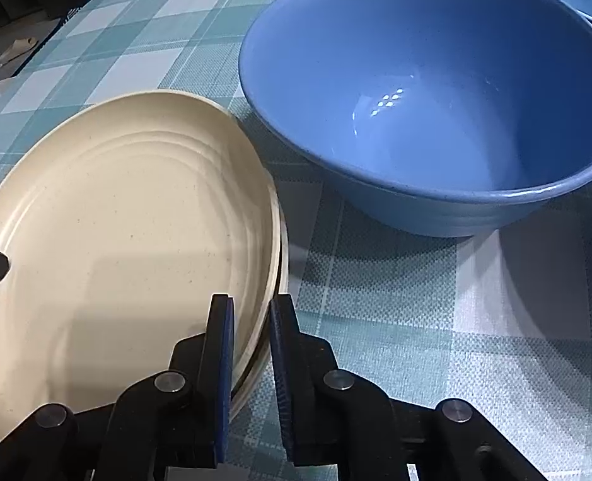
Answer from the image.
> I want to know how far the cream plate at pixel (127, 242) is from the camera. Round it. Tell me briefly. (Use "n/a" if it's out of view.)
Looks like 20 cm.
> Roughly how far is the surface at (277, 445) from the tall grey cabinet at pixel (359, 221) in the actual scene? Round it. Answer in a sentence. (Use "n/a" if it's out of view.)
n/a
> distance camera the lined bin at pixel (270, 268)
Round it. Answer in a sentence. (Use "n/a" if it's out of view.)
n/a
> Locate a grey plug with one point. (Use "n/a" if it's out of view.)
n/a
